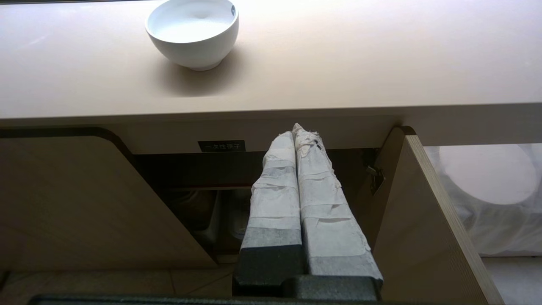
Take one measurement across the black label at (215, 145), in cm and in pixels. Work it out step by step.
Real size ≈ 6.7 cm
Edge pixels: (199, 146), (245, 145)
Size in the image = √((245 − 199)² + (146 − 145)²) = 46 px
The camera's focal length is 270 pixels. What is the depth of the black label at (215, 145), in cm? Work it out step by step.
Distance = focal length × real size / size in the image = 270 × 6.7 / 46 = 39.3 cm
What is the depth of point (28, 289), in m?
0.962
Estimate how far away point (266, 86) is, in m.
0.349
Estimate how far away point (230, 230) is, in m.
0.911
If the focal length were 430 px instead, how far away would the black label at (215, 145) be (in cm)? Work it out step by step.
Distance = focal length × real size / size in the image = 430 × 6.7 / 46 = 62.6 cm
